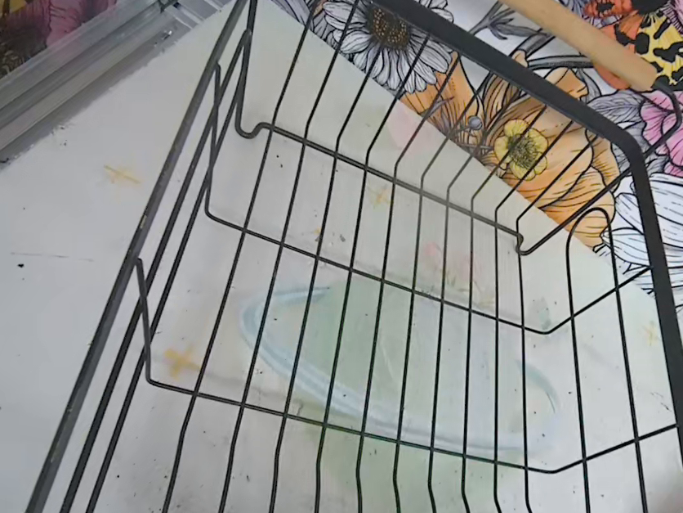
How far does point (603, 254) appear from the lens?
58.0cm

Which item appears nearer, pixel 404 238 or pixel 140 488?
pixel 140 488

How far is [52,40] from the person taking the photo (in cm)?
52.9

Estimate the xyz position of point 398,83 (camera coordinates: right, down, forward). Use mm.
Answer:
(64, -162, 579)

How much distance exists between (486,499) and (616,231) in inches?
12.76

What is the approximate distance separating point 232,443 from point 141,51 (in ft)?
1.04

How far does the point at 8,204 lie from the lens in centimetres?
40.4

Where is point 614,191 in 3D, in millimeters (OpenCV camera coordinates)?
(281, -65, 528)

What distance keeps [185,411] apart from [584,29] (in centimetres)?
35.6

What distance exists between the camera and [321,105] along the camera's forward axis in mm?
544

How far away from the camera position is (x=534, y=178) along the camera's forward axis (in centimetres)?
56.8

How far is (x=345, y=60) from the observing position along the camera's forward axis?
23.18 inches

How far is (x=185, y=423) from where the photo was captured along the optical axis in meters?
0.35

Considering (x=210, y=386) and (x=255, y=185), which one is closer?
(x=210, y=386)

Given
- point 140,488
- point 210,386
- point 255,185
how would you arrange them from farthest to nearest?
point 255,185 > point 210,386 > point 140,488

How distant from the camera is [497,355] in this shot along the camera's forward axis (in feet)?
1.49

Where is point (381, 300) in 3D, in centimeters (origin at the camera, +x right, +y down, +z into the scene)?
(3.6, 3.4, 44.8)

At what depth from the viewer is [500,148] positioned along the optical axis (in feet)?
1.86

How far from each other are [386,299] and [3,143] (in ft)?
0.88

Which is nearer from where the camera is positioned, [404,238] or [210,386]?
[210,386]

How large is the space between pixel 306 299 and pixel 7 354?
0.17 m

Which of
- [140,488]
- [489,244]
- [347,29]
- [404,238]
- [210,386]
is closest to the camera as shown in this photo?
[140,488]

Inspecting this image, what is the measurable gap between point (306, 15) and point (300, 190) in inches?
7.66
